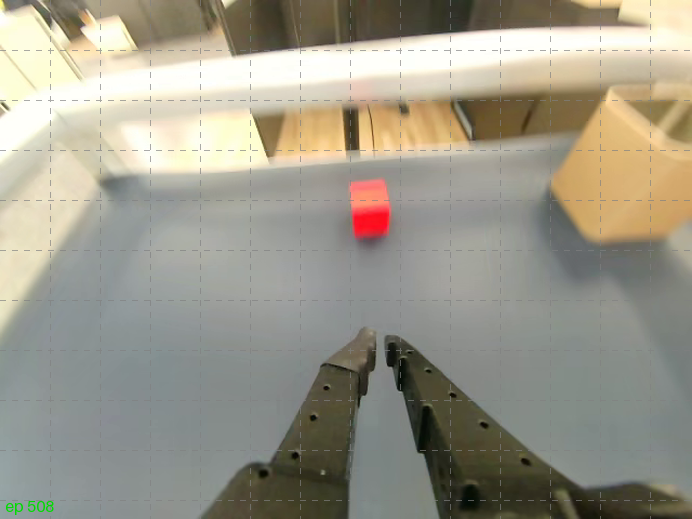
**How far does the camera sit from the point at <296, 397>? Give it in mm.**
280

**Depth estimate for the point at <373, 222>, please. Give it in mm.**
373

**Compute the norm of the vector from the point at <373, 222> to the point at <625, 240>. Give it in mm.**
327

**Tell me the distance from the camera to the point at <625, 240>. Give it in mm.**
342

